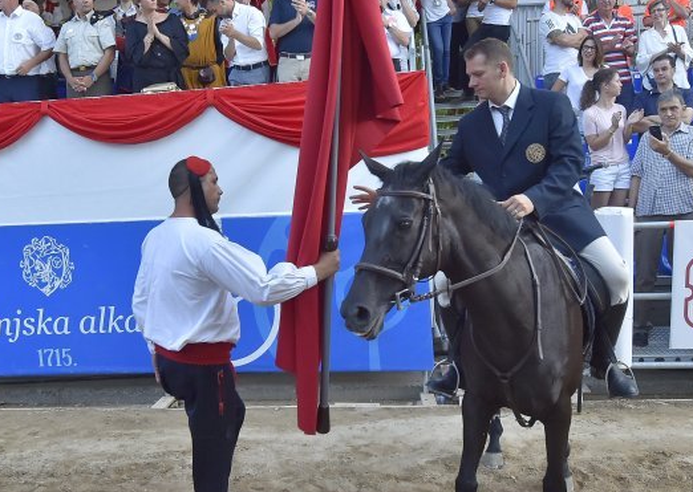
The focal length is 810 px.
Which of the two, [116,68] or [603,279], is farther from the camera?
[116,68]

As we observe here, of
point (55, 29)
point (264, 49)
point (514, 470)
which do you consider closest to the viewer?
point (514, 470)

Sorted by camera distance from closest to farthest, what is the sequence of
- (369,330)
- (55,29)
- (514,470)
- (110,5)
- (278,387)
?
(369,330), (514,470), (278,387), (55,29), (110,5)

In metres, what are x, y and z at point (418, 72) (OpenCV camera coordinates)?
(0.72, -1.72, 8.01)

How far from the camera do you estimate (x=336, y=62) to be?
351 cm

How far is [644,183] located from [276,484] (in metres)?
4.65

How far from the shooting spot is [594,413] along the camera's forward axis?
6731mm

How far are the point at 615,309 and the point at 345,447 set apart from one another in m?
2.44

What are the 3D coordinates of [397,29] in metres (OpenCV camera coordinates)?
(0.62, -2.59, 9.72)

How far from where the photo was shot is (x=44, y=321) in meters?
7.66

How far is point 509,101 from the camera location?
14.2 ft

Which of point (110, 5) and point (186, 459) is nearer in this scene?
point (186, 459)

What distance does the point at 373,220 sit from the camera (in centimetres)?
339

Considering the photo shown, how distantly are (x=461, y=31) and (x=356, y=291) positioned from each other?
11.1 m

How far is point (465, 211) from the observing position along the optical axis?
143 inches

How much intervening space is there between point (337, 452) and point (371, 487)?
2.13 ft

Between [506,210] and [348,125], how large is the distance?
0.85 m

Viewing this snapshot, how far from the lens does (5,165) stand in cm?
921

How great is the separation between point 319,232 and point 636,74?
7.74 metres

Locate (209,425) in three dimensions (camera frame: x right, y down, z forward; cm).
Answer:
(-70, 92, 421)

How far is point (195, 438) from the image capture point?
4.24m

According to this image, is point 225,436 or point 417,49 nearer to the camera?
point 225,436

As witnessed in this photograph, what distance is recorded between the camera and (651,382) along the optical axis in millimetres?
7334
